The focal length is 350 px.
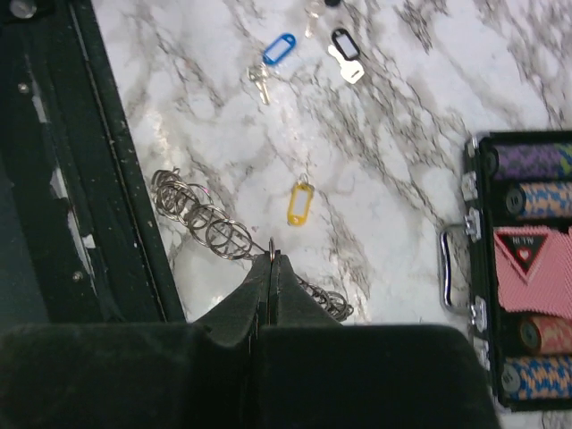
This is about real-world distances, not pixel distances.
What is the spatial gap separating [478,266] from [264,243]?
23.7 cm

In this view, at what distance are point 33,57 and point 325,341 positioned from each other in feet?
1.795

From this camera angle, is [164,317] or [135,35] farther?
[135,35]

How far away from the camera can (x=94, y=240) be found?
0.411m

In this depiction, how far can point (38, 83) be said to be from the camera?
42.5 centimetres

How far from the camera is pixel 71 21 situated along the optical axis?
434 mm

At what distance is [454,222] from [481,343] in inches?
5.29

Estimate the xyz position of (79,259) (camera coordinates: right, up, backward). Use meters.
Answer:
(-0.244, -0.050, -0.407)

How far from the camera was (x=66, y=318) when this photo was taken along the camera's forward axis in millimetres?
400

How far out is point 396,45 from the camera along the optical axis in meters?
0.429

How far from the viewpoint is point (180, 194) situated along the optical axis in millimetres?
415

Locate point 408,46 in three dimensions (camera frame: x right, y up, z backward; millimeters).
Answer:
(149, 209, -429)

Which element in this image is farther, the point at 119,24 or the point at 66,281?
the point at 119,24

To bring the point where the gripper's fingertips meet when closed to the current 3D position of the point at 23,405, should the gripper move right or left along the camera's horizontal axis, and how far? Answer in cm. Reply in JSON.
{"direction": "left", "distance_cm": 1.7}

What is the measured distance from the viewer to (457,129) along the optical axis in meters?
0.420

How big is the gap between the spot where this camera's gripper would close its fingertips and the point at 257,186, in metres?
0.273

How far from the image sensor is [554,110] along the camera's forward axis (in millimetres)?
422

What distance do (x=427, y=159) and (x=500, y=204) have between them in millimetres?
94

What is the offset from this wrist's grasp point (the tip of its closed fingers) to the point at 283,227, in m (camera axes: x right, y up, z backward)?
(0.001, 0.007, -0.262)

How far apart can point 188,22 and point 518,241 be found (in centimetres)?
46.9

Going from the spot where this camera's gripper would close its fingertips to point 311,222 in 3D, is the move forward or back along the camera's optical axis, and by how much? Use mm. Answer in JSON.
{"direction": "forward", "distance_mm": 262}

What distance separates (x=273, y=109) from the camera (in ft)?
1.388

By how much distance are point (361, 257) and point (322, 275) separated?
0.165 feet

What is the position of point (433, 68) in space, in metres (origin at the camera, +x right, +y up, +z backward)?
(0.177, 0.182, -0.427)
